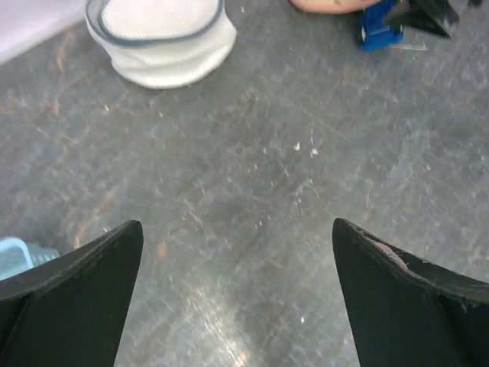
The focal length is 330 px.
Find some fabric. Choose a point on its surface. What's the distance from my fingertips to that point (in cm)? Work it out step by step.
Where the fingertips would meet: pixel (235, 226), depth ≈ 14.9 cm
Fabric: pixel (166, 38), depth ≈ 38.7 cm
Forward = object depth − fingertip depth = 38.7 − 14.9 = 23.8 cm
Right of the fingertips ≈ -8.5 cm
Down from the fingertips ≈ -19.0 cm
Straight-line distance = √(forward² + right² + down²) = √(23.8² + (-8.5)² + (-19.0)²) = 31.6 cm
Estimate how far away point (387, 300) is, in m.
0.093
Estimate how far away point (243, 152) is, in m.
0.459
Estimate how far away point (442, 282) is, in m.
0.078
